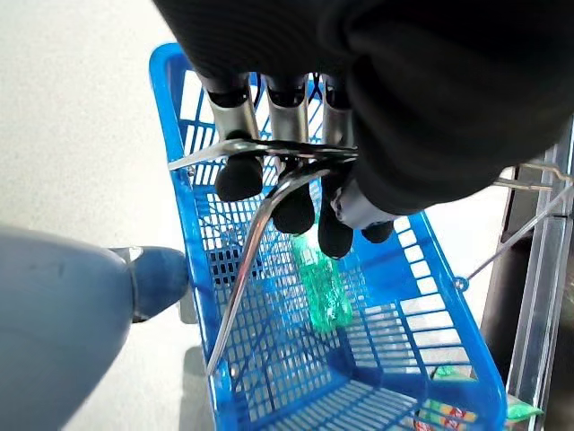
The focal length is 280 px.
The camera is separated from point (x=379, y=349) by 378 mm.
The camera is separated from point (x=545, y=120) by 49 mm.
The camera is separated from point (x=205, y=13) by 60 mm.
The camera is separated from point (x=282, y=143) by 119 mm.
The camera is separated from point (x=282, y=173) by 135 mm.
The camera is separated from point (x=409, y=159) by 62 mm.
